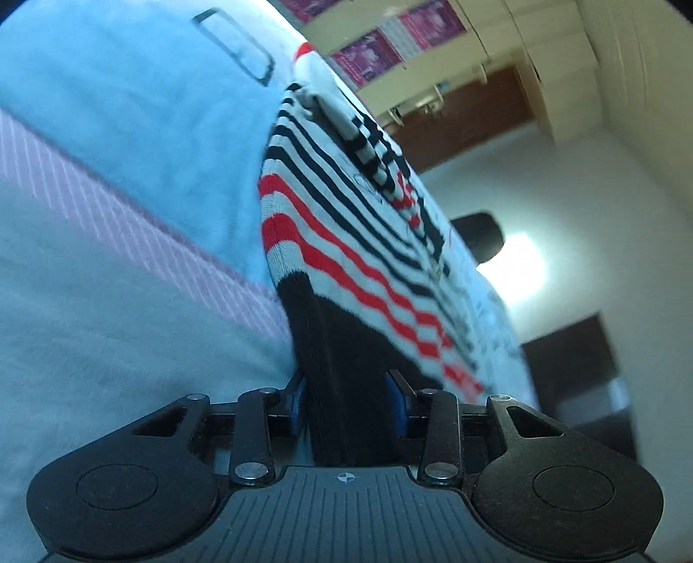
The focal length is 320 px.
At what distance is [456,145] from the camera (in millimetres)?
3399

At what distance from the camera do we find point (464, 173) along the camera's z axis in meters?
3.439

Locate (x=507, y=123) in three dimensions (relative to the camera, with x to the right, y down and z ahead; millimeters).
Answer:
(1869, -2120, 3065)

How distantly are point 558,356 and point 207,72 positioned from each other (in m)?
2.444

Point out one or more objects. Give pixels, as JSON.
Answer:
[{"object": "small knitted sweater", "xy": [347, 225]}, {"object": "pale blue bedsheet", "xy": [130, 130]}, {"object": "pink striped band", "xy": [130, 225]}]

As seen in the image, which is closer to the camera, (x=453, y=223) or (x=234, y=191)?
(x=234, y=191)

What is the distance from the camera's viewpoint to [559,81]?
2.102 metres

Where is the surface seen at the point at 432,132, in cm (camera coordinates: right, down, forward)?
(95.3, -193.3, 323.7)

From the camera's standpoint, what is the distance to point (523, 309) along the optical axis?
2.510 m

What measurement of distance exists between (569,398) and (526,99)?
10.283ft

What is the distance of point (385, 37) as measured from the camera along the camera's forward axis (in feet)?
6.354

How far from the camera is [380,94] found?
2.416m

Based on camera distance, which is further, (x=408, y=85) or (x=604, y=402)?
(x=408, y=85)

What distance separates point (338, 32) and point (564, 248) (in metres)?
2.639

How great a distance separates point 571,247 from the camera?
2.398m

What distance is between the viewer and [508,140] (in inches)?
125.87

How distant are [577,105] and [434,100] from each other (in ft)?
5.260

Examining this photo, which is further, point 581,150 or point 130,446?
point 581,150
